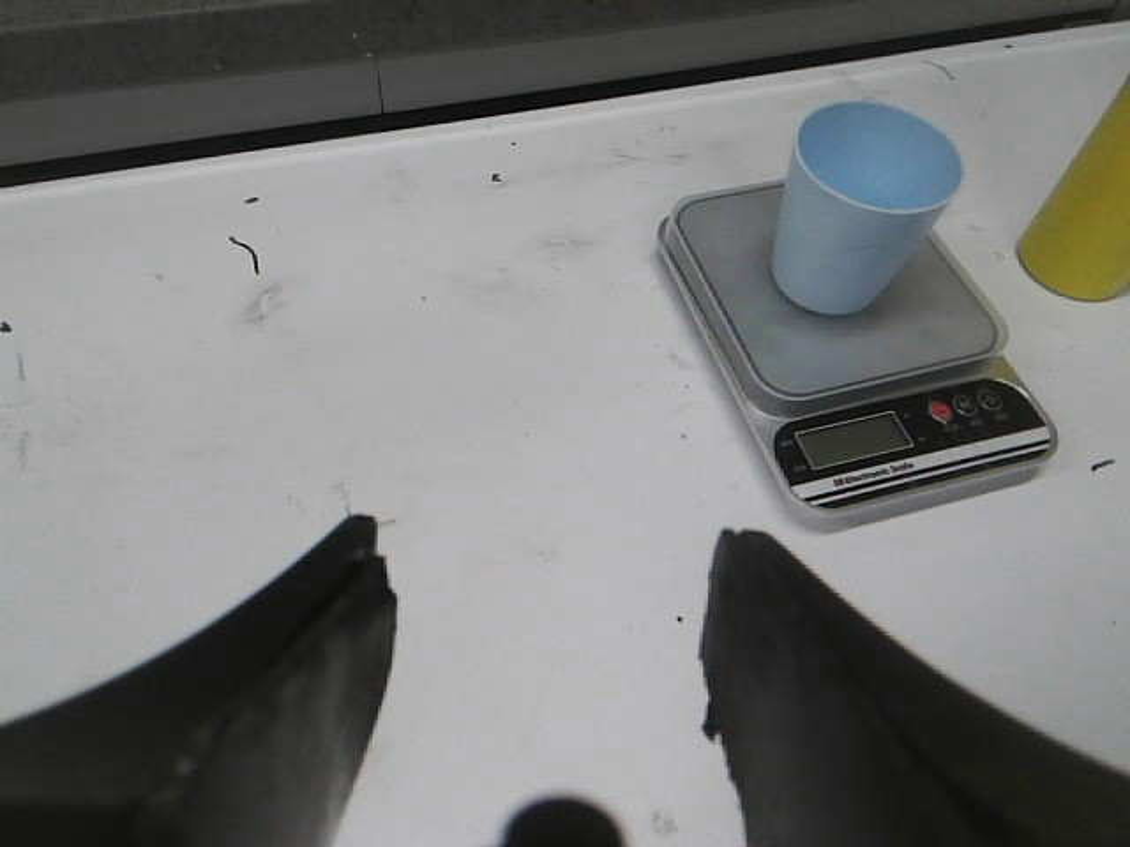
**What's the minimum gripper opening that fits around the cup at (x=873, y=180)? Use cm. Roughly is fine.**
~7 centimetres

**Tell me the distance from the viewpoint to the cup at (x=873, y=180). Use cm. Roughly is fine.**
~43 centimetres

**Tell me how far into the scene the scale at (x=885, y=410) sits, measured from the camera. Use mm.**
~429 millimetres

